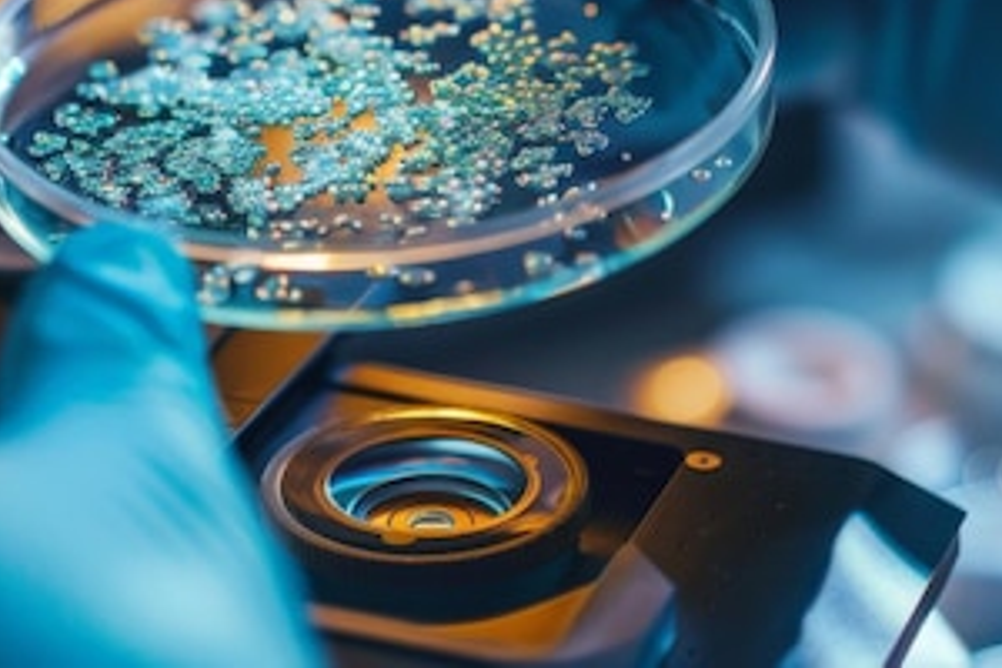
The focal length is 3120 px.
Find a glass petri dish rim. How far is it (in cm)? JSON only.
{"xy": [365, 255], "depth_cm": 32.8}
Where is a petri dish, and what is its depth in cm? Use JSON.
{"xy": [379, 105], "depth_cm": 37.4}
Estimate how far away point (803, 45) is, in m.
0.474
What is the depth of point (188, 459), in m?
0.305
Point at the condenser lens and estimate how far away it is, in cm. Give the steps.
Pixel: (429, 509)
Edge pixels: (265, 502), (586, 516)
Size in the image = √((586 - 265)² + (516 - 502)²) = 321 px
Actual size ≈ 3.6 cm
Distance from the camera = focal length · actual size / size in the image = 3120 · 3.6 / 321 = 35.0 cm
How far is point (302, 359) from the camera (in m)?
0.372
